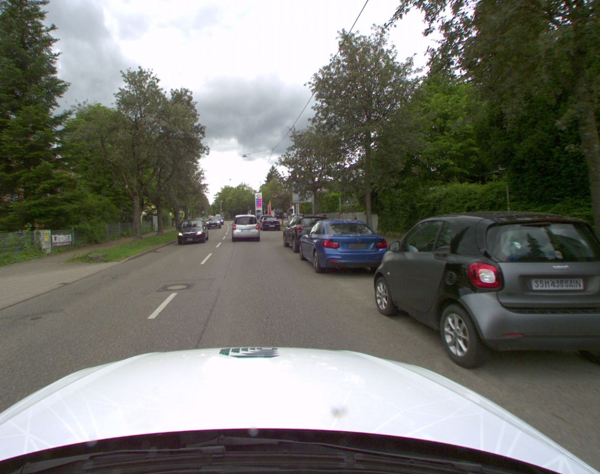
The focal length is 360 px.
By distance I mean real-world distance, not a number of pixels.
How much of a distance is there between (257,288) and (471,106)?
17.0 feet

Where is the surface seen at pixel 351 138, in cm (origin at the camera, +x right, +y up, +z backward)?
(177, 359, -1341)

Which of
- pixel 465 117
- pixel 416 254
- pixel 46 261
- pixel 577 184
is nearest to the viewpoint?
pixel 416 254

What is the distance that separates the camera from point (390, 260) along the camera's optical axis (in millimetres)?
5564

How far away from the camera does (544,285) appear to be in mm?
3884

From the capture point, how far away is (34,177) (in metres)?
16.1

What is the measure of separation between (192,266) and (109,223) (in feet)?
60.2

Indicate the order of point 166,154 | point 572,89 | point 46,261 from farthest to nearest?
point 166,154 → point 46,261 → point 572,89

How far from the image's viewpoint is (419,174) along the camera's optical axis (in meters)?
18.0

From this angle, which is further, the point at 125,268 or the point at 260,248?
the point at 260,248

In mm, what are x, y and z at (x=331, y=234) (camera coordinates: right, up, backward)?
(710, 73, -9293)

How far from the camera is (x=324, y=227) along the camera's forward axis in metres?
9.76

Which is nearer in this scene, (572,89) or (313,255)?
(572,89)

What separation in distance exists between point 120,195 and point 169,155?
14.9m

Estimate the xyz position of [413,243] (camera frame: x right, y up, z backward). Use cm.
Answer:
(146, -7, -510)

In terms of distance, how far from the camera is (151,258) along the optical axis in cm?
1378

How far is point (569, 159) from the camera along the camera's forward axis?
373 inches

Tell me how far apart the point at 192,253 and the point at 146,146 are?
12.0 meters

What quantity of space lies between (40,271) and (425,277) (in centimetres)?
1179

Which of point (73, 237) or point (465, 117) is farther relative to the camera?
point (73, 237)

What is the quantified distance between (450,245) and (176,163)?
63.2ft

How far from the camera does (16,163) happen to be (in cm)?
1638

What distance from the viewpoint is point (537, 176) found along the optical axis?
10393 mm
